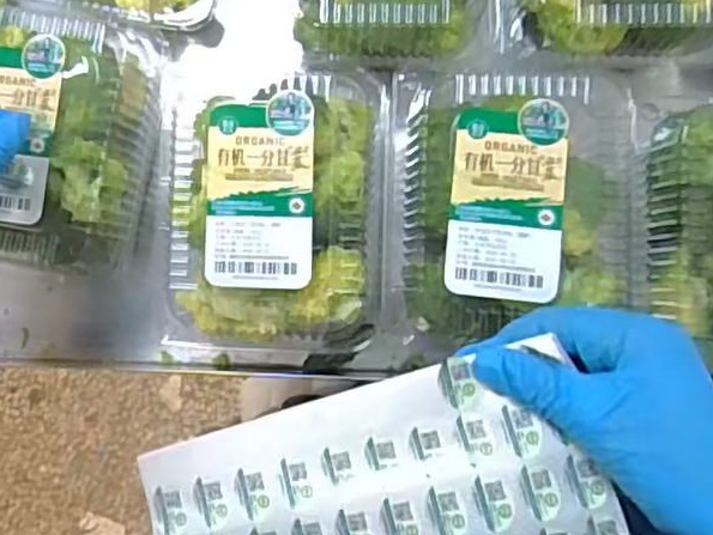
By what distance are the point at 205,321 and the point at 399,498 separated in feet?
0.518

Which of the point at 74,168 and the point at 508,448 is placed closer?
the point at 508,448

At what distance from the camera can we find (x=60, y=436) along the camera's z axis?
1.426 meters

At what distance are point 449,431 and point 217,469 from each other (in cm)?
11.0

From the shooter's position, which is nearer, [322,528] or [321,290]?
[322,528]

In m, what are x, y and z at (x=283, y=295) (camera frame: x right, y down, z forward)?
(-0.043, 0.016, 0.450)

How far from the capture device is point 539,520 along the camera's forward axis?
359 millimetres

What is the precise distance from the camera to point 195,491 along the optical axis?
1.209 feet

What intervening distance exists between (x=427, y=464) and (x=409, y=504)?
0.063ft

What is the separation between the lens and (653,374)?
335 mm

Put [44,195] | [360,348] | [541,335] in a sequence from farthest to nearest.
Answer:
[360,348] → [44,195] → [541,335]

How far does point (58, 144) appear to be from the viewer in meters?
0.434

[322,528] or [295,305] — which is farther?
[295,305]

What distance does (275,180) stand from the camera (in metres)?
0.433

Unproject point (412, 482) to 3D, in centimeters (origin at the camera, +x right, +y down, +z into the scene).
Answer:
(2.4, 9.7, 36.2)

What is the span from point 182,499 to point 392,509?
9.9 centimetres

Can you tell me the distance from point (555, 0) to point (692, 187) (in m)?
0.140

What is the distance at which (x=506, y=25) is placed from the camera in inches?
19.53

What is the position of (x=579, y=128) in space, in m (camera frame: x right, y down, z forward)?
(0.140, -0.089, 0.502)

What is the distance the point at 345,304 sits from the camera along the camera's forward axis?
18.21 inches

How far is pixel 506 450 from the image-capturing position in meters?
0.363

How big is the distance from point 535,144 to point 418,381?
0.157 metres

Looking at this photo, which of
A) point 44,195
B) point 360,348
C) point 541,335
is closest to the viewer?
point 541,335
